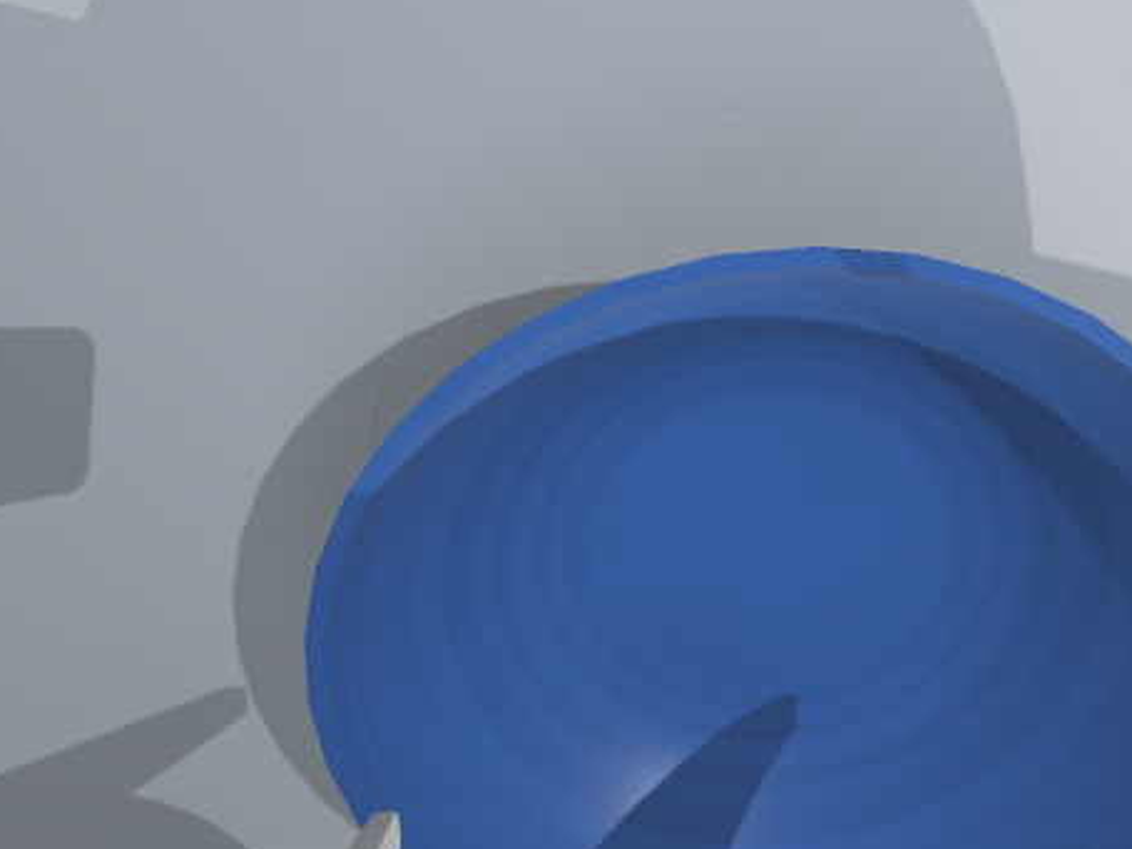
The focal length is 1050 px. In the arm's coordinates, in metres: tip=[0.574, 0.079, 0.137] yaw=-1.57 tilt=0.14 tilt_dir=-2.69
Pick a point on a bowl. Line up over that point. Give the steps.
Bowl: at (792, 591)
Spot straight below the gripper: (752, 519)
Offset right in the image: about 0.008 m
Offset up in the image: about -0.017 m
Image right, in the arm's axes = (cos(yaw), sin(yaw)) = (cos(-1.57), sin(-1.57)) = (0.001, -1.000)
Image up, in the arm's axes = (-sin(yaw), cos(yaw)) = (1.000, 0.001)
Move = offset right * image right + offset up * image up = 0.008 * (0.001, -1.000) + (-0.017) * (1.000, 0.001) = (-0.017, -0.008) m
New position = tip + move = (0.574, 0.079) + (-0.017, -0.008) = (0.557, 0.071) m
Distance to move = sqrt((-0.017)^2 + (-0.008)^2) = 0.019 m
Lined up already (within 0.02 m)? 0.019 < 0.02, so yes
